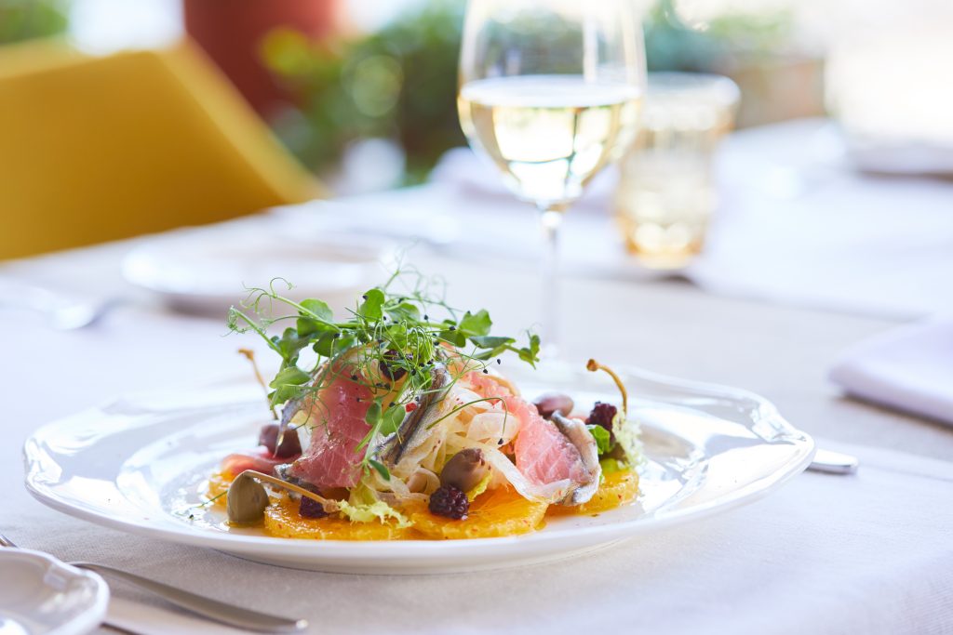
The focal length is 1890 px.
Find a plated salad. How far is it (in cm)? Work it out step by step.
Location: (413, 426)
Endpoints: (269, 406), (638, 456)
Apparent span = sqrt((638 - 269)^2 + (456 - 406)^2) = 372 px
Real span: about 12.6 cm
Distance from the camera = focal length * real span / apparent span = 1890 * 12.6 / 372 = 64.0 cm
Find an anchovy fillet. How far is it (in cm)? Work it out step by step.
Location: (586, 455)
Endpoints: (573, 419), (588, 500)
Apparent span = sqrt((588 - 573)^2 + (500 - 419)^2) = 82 px
Real span: about 2.8 cm
Distance from the camera = focal length * real span / apparent span = 1890 * 2.8 / 82 = 64.5 cm
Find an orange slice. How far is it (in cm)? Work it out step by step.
Location: (325, 526)
Endpoints: (266, 517), (412, 536)
Apparent span = sqrt((412 - 266)^2 + (536 - 517)^2) = 147 px
Real span: about 4.8 cm
Distance from the camera = focal length * real span / apparent span = 1890 * 4.8 / 147 = 61.7 cm
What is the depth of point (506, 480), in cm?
62.5
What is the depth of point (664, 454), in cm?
69.2
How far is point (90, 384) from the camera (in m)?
0.860
